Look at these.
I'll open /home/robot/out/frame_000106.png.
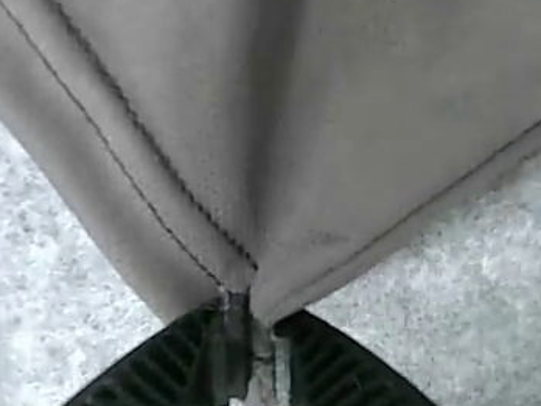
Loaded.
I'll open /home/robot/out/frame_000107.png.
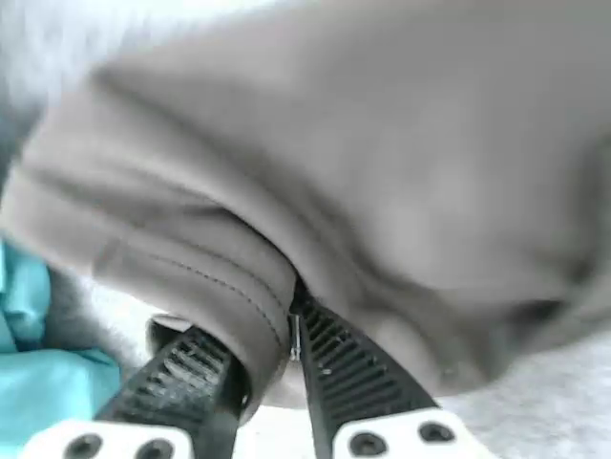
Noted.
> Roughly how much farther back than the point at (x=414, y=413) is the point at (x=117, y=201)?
4.4 cm
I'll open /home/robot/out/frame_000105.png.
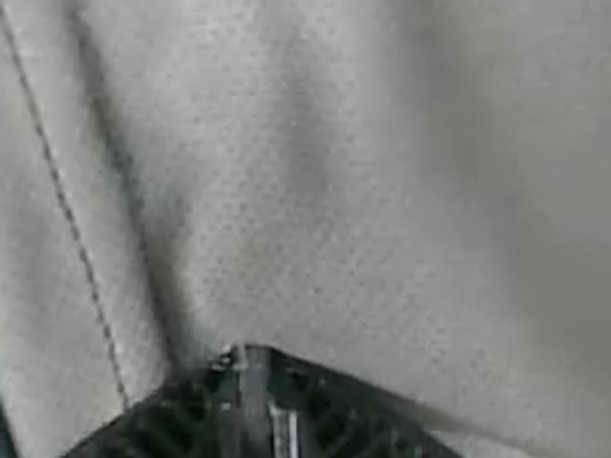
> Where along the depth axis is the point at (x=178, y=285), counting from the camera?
13.9 cm
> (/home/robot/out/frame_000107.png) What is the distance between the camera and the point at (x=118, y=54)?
14.4 cm
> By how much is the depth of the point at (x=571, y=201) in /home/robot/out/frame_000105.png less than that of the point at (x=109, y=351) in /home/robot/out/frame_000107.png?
5.6 cm
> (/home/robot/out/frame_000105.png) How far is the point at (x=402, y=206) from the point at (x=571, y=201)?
2.3 cm
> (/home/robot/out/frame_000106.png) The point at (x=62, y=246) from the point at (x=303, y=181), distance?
4.9 cm
